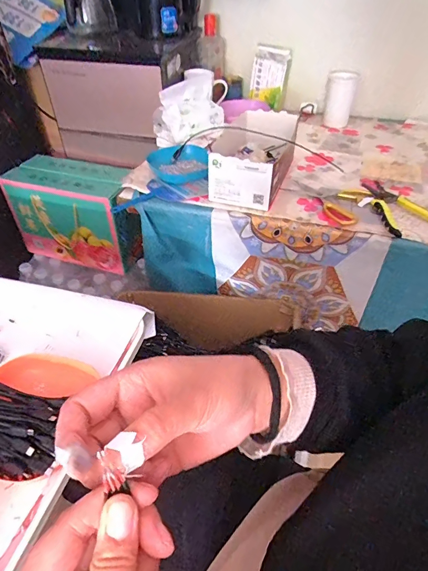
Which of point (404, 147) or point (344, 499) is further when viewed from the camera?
point (404, 147)

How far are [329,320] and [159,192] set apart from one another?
0.448m

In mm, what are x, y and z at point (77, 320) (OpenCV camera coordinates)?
(-192, 50, 524)

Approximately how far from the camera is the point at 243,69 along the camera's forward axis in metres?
1.083

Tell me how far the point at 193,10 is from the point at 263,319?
0.750m

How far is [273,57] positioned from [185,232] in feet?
1.818

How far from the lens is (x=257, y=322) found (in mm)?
841

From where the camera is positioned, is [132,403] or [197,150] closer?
[132,403]

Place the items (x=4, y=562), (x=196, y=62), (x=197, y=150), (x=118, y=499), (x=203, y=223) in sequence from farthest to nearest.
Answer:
(x=196, y=62), (x=197, y=150), (x=203, y=223), (x=4, y=562), (x=118, y=499)

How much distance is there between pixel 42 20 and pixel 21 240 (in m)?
0.574

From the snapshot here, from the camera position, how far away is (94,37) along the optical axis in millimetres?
920

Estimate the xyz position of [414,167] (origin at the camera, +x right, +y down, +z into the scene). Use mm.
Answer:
(440, -259, 817)

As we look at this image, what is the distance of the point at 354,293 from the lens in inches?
29.04

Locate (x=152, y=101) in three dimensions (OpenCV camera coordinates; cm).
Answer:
(-14.4, -43.1, 87.3)

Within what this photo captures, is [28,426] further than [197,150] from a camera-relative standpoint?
No

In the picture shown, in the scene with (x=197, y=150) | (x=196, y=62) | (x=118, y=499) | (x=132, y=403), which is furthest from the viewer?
(x=196, y=62)

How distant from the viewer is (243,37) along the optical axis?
3.272 feet

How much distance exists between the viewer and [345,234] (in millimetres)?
650

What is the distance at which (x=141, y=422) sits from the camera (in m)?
0.195

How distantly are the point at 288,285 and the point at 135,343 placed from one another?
1.260ft

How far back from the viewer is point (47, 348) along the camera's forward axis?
49.1cm

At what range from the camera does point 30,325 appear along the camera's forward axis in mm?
522

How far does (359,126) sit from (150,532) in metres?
1.036
